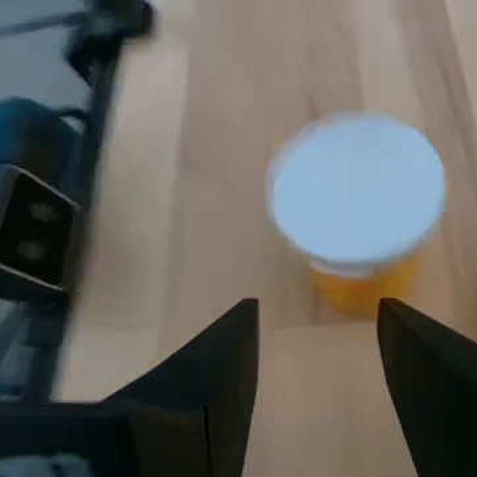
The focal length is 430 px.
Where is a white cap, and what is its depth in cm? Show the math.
Pixel: (355, 172)
Endpoints: (298, 248), (416, 130)
Size in pixels = sqrt((416 - 298)^2 + (248 - 130)^2) = 167 px
Actual size: about 4.5 cm
Distance = focal length * actual size / size in pixels = 430 * 4.5 / 167 = 11.6 cm
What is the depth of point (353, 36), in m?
0.223
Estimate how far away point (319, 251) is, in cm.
10.8
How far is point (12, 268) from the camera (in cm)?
16.2
